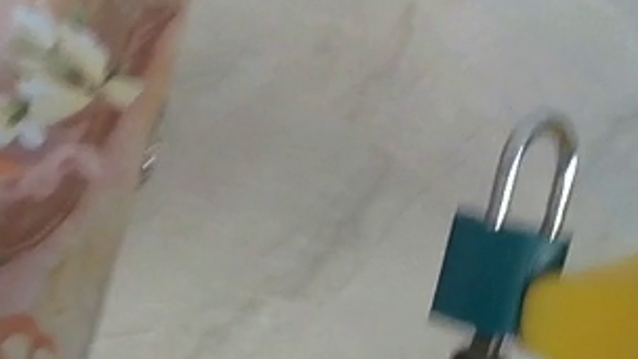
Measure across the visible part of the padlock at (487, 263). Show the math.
True size ≈ 1.9 cm
Opposite edges: (446, 253), (538, 276)
Apparent size = sqrt((538 - 446)^2 + (276 - 253)^2) = 95 px
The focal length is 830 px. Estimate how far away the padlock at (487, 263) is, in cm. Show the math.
Depth = focal length * true size / apparent size = 830 * 1.9 / 95 = 16.6 cm
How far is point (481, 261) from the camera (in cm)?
17.3
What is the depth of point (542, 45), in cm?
45.9
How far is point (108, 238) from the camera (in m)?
0.17
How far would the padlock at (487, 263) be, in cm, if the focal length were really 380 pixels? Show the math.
Depth = focal length * true size / apparent size = 380 * 1.9 / 95 = 7.6 cm
